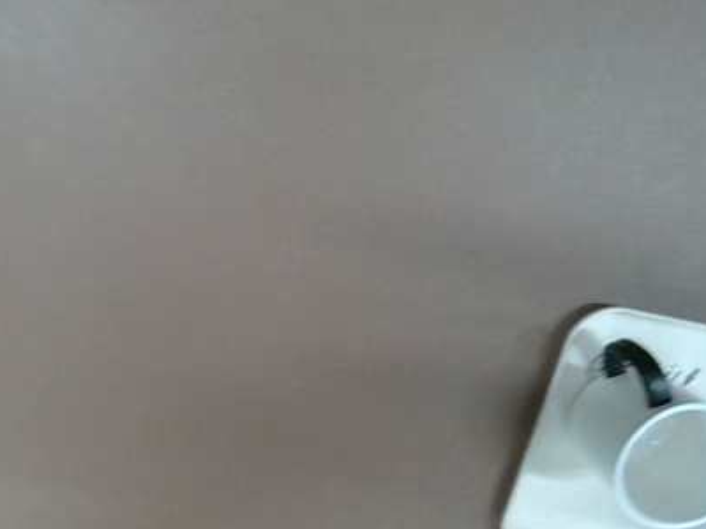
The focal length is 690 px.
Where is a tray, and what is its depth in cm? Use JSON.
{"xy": [563, 519], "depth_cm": 56.2}
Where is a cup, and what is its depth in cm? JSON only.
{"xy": [678, 457], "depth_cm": 50.9}
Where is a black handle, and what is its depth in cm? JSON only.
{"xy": [620, 353], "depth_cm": 47.7}
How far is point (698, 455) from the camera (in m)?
0.496
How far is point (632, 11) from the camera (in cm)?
44.8
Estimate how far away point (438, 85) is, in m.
0.462
